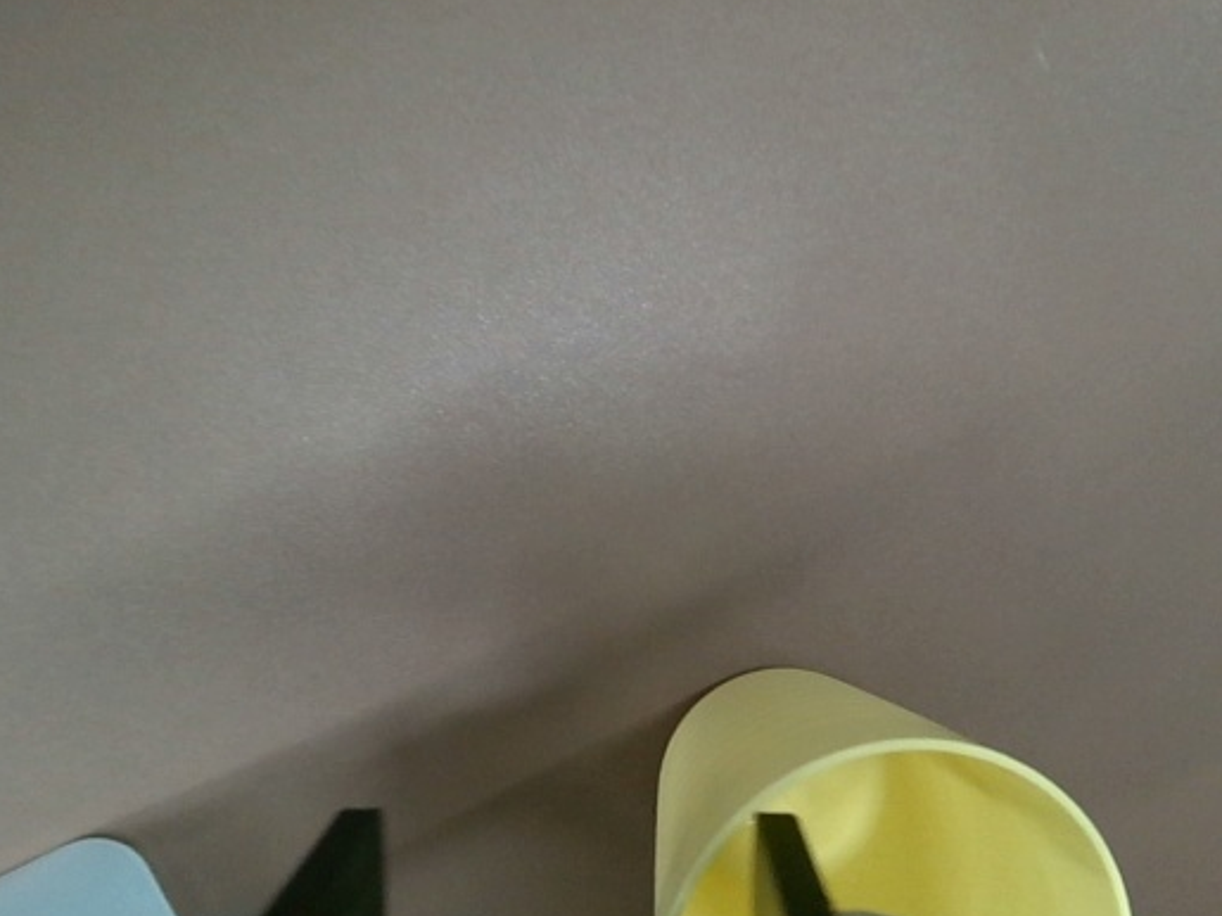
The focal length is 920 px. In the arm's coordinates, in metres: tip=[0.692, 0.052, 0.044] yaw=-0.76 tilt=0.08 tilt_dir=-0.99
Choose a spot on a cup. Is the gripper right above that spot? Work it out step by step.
Cup: pixel (881, 853)
Where the gripper would land: (565, 743)
Error right in the picture ≈ 0.072 m
Error up in the picture ≈ -0.024 m
Picture right, in the arm's axes = (cos(yaw), sin(yaw)) = (cos(-0.76), sin(-0.76)) = (0.725, -0.689)
Picture up, in the arm's axes = (-sin(yaw), cos(yaw)) = (0.689, 0.725)
Move = error right × picture right + error up × picture up = 0.072 × (0.725, -0.689) + (-0.024) × (0.689, 0.725) = (0.036, -0.067) m
New position = tip + move = (0.692, 0.052) + (0.036, -0.067) = (0.728, -0.015) m
Length of the move = √(0.036² + (-0.067)²) = 0.076 m
Lined up (within 0.02 m)? 0.076 ≥ 0.02, so no
